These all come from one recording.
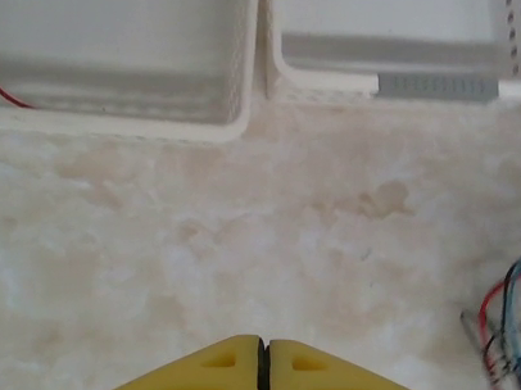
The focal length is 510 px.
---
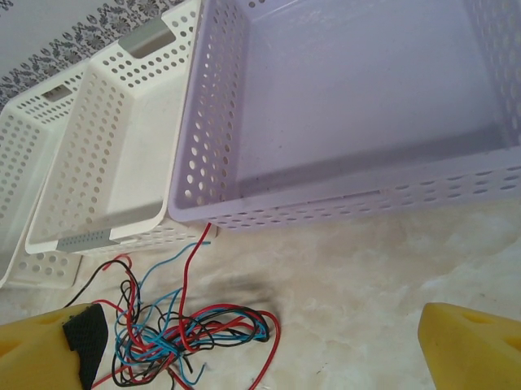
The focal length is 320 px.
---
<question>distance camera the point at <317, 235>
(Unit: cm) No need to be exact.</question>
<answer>27</answer>
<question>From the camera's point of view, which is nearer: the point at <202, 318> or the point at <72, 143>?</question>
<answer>point at <202, 318></answer>
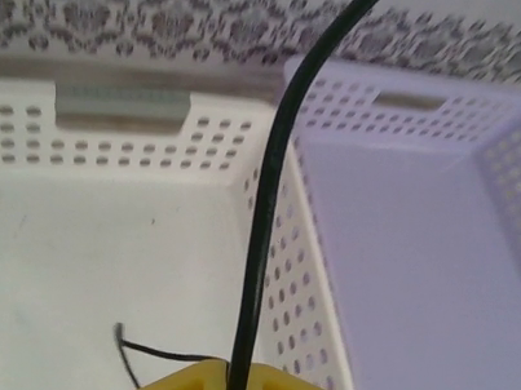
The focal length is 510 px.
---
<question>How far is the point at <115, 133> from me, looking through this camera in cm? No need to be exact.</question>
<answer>32</answer>
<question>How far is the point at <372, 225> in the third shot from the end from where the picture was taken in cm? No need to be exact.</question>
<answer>37</answer>
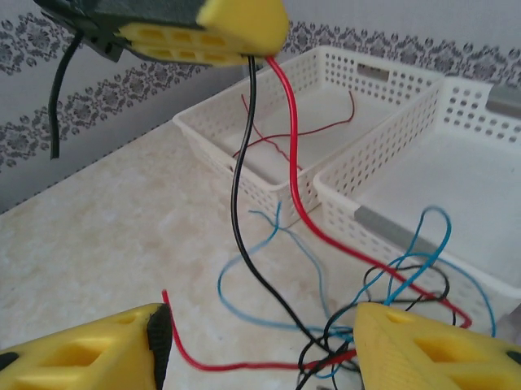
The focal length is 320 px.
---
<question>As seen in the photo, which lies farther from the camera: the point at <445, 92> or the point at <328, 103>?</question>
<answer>point at <328, 103></answer>
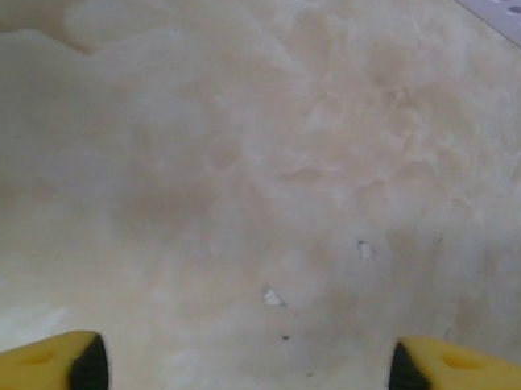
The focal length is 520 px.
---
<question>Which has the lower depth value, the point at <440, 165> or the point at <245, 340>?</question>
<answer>point at <245, 340></answer>
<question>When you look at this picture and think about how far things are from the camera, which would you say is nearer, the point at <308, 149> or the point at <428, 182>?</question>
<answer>point at <308, 149></answer>
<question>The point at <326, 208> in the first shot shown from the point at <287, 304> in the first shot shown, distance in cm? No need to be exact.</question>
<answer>7</answer>
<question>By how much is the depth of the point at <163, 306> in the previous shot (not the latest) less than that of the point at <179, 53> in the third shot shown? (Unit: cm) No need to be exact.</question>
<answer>30</answer>
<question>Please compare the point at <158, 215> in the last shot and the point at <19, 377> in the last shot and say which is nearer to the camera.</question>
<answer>point at <19, 377> in the last shot</answer>
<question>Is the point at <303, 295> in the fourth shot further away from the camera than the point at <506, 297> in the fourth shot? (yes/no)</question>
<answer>yes</answer>
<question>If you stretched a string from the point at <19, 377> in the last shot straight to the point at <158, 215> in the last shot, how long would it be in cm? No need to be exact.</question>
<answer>9</answer>
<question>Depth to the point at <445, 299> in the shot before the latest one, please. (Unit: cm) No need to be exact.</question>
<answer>30</answer>
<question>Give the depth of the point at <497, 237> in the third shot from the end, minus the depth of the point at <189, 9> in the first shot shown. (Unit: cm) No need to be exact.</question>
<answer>10</answer>
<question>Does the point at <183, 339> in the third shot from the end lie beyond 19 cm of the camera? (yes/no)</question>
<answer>yes</answer>
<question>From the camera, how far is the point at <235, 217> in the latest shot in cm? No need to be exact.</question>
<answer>18</answer>
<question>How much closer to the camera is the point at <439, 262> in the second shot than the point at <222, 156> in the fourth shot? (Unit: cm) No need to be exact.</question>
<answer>19</answer>
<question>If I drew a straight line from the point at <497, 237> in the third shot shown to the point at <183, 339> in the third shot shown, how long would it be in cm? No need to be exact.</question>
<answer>31</answer>
